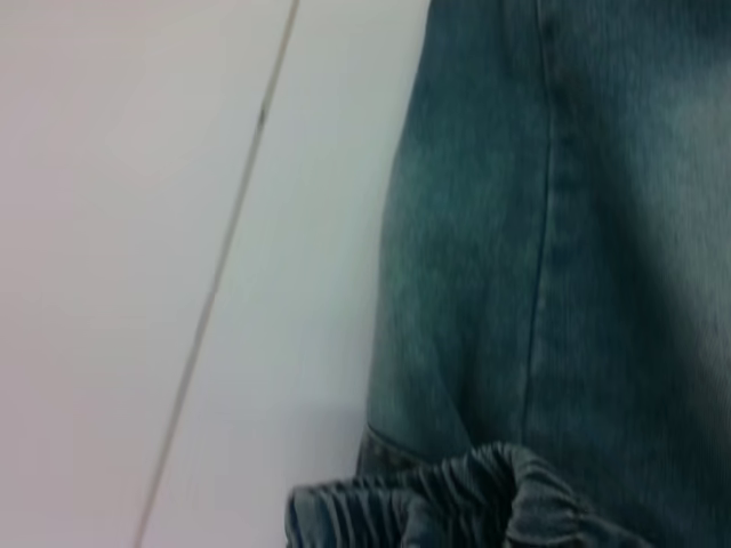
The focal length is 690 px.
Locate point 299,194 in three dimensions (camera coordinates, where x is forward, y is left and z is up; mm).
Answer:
(339, 28, 41)

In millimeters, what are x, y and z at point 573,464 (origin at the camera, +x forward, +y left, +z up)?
(235, -72, -62)

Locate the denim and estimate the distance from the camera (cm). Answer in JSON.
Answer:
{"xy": [572, 227], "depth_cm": 26.2}

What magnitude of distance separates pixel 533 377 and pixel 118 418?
0.216 m

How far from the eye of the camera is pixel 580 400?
0.790 ft

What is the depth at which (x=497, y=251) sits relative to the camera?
269 mm

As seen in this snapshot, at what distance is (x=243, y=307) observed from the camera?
0.337m

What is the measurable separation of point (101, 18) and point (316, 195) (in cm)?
23.6

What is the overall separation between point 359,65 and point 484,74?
7.2 cm

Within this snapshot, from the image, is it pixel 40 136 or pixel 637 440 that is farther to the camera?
pixel 40 136

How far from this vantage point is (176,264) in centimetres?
36.6

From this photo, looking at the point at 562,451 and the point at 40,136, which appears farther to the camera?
the point at 40,136

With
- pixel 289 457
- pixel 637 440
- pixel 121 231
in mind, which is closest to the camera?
pixel 637 440

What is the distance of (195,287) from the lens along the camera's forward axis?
355mm

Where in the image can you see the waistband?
[457,502]

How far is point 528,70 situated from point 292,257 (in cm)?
13.3

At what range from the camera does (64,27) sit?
480 mm

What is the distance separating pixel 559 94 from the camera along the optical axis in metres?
0.280

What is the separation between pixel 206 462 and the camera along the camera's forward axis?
0.322 metres
